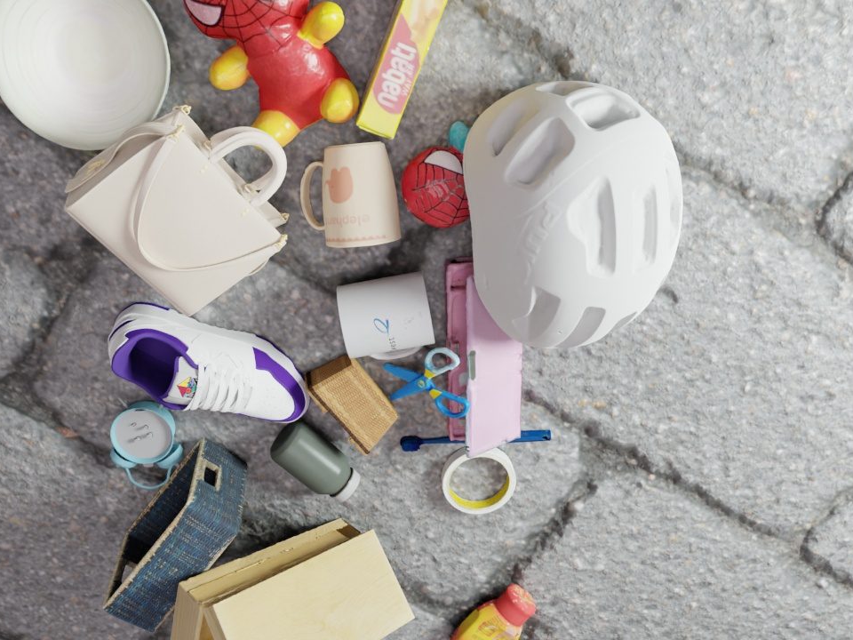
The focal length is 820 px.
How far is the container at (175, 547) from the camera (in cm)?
98.0
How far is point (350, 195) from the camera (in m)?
0.829
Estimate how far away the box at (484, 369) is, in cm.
94.4
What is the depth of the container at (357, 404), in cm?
97.1
